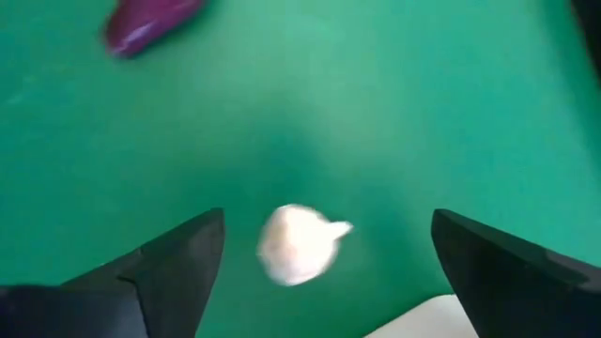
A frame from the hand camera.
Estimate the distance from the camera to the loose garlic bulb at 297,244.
4.6 in

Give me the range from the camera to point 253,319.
5.8 in

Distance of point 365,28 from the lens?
5.4 in

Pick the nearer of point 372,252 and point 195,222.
point 195,222

